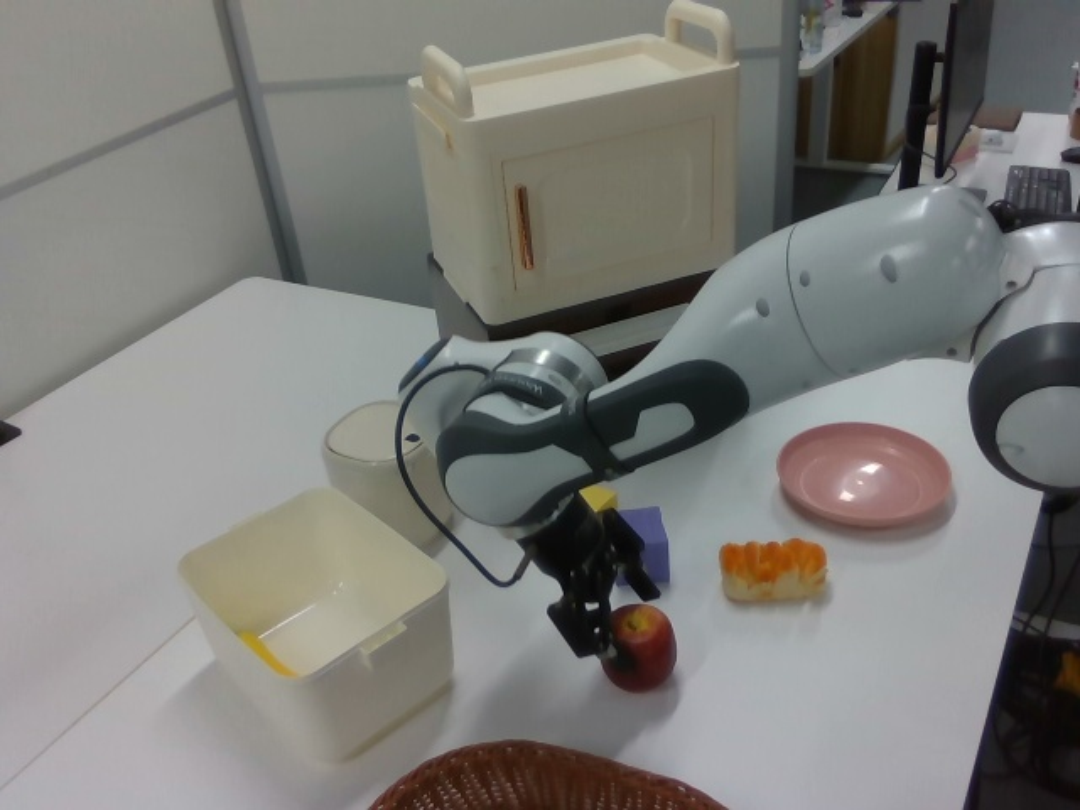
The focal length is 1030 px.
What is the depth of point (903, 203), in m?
0.62
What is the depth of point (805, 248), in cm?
64.9
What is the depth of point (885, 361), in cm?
65.7
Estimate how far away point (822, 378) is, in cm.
67.9
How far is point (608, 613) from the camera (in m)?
0.94
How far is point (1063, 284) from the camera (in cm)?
59.6
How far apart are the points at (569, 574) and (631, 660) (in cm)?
10.5
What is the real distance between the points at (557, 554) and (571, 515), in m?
0.04
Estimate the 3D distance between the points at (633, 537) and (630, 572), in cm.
3.5
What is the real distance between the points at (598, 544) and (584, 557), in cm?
1.8
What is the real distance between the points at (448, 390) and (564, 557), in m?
0.19
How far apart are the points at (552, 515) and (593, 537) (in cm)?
5.1
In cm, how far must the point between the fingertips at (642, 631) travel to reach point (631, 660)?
4.9
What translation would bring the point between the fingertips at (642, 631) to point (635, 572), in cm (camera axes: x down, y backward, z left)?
-5.4, -1.8, 0.5
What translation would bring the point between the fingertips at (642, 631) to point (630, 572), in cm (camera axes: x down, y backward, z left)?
-5.4, -2.1, 1.0
